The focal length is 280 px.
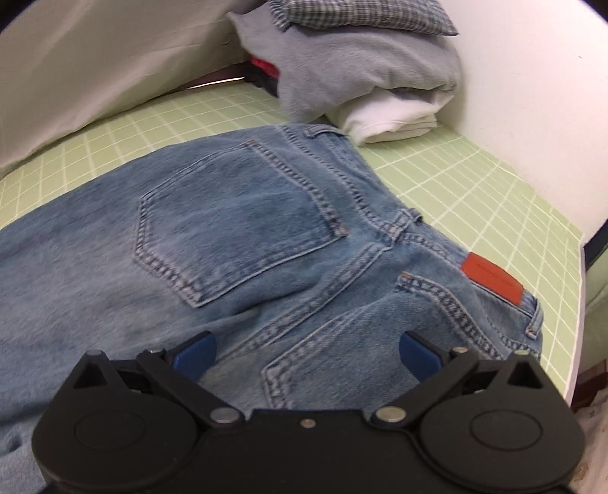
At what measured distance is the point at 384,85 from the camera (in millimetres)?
286

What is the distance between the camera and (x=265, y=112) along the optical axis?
0.36 meters

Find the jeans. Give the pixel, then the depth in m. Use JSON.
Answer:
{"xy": [236, 228], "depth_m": 0.173}

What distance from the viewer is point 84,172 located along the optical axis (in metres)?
0.23

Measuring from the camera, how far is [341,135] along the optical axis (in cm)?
28.4

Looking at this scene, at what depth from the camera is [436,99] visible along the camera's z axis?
0.35 meters

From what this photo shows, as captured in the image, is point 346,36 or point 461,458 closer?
point 461,458

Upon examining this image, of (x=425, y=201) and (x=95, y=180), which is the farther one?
(x=425, y=201)

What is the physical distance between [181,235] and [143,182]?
0.08 m

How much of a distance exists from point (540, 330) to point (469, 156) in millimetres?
347

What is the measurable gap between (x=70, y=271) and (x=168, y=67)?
0.35m

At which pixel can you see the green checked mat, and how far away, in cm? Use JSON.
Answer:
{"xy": [475, 182], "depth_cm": 34.6}

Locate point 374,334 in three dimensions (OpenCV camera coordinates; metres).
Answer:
(0.037, 0.041, 0.155)

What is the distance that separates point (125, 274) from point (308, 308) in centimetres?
11.9

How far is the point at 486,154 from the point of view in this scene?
0.43 metres

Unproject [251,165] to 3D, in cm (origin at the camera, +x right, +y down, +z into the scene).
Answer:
(-4.9, -8.1, 22.4)

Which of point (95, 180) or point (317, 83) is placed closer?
point (95, 180)

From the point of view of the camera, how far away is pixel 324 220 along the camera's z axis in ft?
0.66

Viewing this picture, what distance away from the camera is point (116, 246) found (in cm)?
16.3
